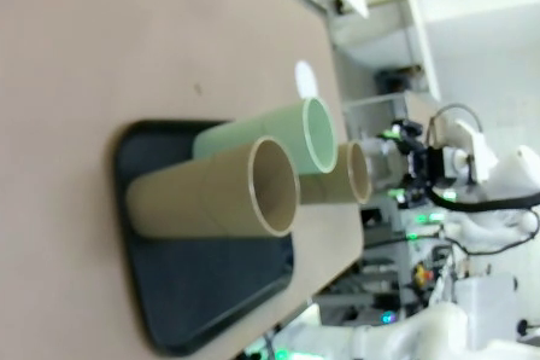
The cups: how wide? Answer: 3 in
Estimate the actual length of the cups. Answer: 7 in
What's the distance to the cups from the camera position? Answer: 14 in
